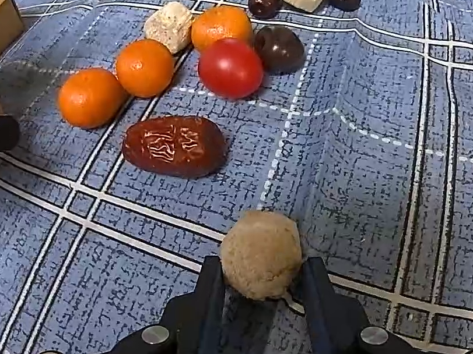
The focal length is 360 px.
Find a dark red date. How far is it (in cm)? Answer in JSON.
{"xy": [175, 146], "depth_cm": 13.8}
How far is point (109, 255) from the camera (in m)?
0.14
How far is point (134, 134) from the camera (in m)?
0.14
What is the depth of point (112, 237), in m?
0.14
